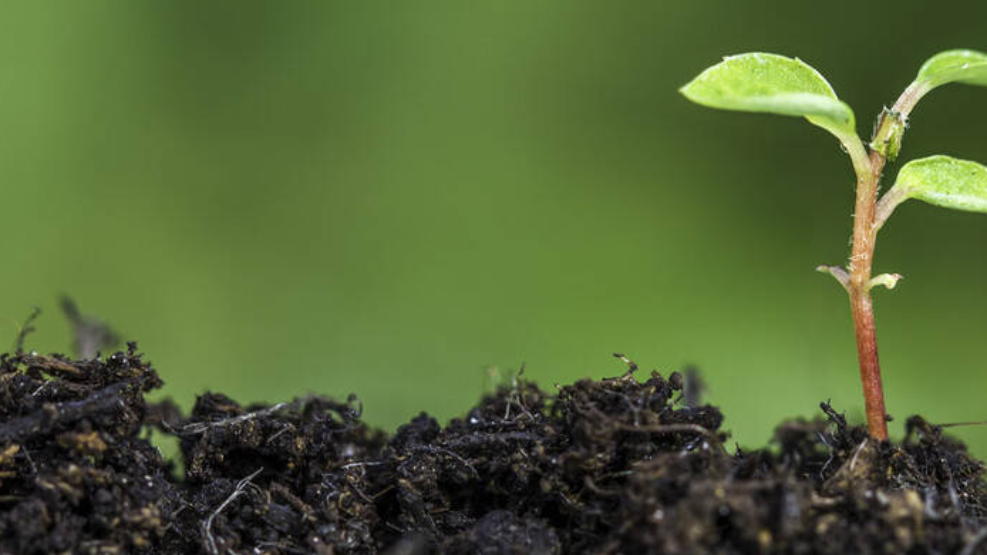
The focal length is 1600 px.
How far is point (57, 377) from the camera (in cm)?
17.8
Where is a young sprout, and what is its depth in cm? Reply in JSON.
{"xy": [882, 148], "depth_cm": 17.7}
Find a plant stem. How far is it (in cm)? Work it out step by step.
Position in the image: (866, 293)
Endpoints: (869, 154), (873, 437)
Size in pixels = √((873 − 869)² + (437 − 154)²) = 283 px
Actual size ≈ 3.2 cm
Distance = focal length × actual size / size in pixels = 1600 × 3.2 / 283 = 18.1 cm
